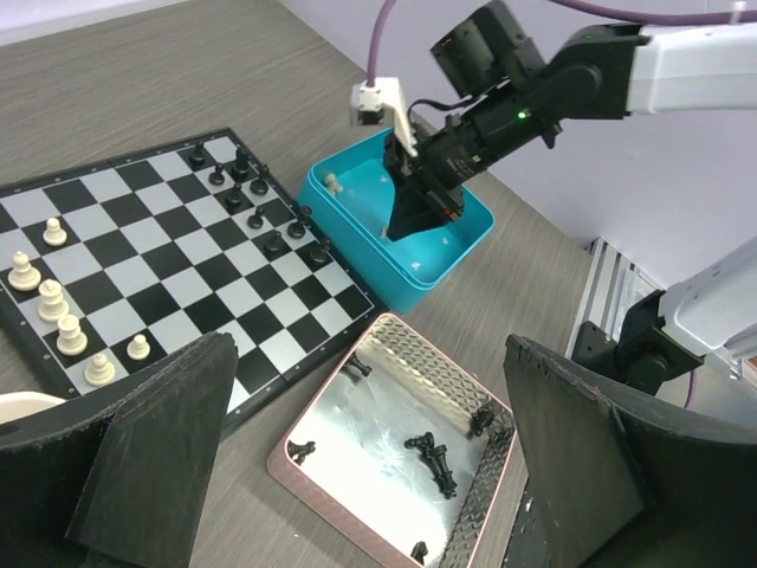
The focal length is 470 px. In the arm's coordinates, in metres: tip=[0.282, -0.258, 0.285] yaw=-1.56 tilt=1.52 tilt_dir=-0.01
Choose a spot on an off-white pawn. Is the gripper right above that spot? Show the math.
Off-white pawn: at (72, 340)
Spot straight below the gripper: (232, 505)
Offset right in the picture ≈ -0.136 m
Offset up in the picture ≈ 0.093 m
Picture right, in the arm's axes = (cos(yaw), sin(yaw)) = (cos(-1.56), sin(-1.56)) = (0.011, -1.000)
Picture up, in the arm's axes = (-sin(yaw), cos(yaw)) = (1.000, 0.011)
Move = offset right × picture right + offset up × picture up = -0.136 × (0.011, -1.000) + 0.093 × (1.000, 0.011) = (0.092, 0.137) m
Goal = tip + move = (0.282, -0.258) + (0.092, 0.137) = (0.374, -0.121) m
Distance to move = √(0.092² + 0.137²) = 0.165 m
Lined up (within 0.02 m)? 0.165 ≥ 0.02, so no
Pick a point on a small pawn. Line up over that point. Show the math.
Small pawn: at (98, 372)
Spot straight below the gripper: (232, 505)
Offset right in the picture ≈ -0.113 m
Offset up in the picture ≈ 0.073 m
Picture right, in the arm's axes = (cos(yaw), sin(yaw)) = (cos(-1.56), sin(-1.56)) = (0.011, -1.000)
Picture up, in the arm's axes = (-sin(yaw), cos(yaw)) = (1.000, 0.011)
Move = offset right × picture right + offset up × picture up = -0.113 × (0.011, -1.000) + 0.073 × (1.000, 0.011) = (0.072, 0.114) m
Goal = tip + move = (0.282, -0.258) + (0.072, 0.114) = (0.354, -0.144) m
Distance to move = √(0.072² + 0.114²) = 0.135 m
Lined up before the move (within 0.02 m)? 0.135 ≥ 0.02, so no
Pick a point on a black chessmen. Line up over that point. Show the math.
Black chessmen: at (217, 178)
Spot straight below the gripper: (232, 505)
Offset right in the picture ≈ -0.074 m
Offset up in the picture ≈ 0.300 m
Picture right, in the arm's axes = (cos(yaw), sin(yaw)) = (cos(-1.56), sin(-1.56)) = (0.011, -1.000)
Picture up, in the arm's axes = (-sin(yaw), cos(yaw)) = (1.000, 0.011)
Move = offset right × picture right + offset up × picture up = -0.074 × (0.011, -1.000) + 0.300 × (1.000, 0.011) = (0.299, 0.077) m
Goal = tip + move = (0.282, -0.258) + (0.299, 0.077) = (0.581, -0.181) m
Distance to move = √(0.299² + 0.077²) = 0.309 m
Lined up before the move (within 0.02 m)? 0.309 ≥ 0.02, so no
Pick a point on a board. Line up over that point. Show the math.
Board: at (163, 263)
Spot straight below the gripper: (232, 505)
Offset right in the picture ≈ -0.096 m
Offset up in the picture ≈ 0.185 m
Picture right, in the arm's axes = (cos(yaw), sin(yaw)) = (cos(-1.56), sin(-1.56)) = (0.011, -1.000)
Picture up, in the arm's axes = (-sin(yaw), cos(yaw)) = (1.000, 0.011)
Move = offset right × picture right + offset up × picture up = -0.096 × (0.011, -1.000) + 0.185 × (1.000, 0.011) = (0.184, 0.098) m
Goal = tip + move = (0.282, -0.258) + (0.184, 0.098) = (0.466, -0.160) m
Distance to move = √(0.184² + 0.098²) = 0.208 m
Lined up before the move (within 0.02 m)? 0.208 ≥ 0.02, so no
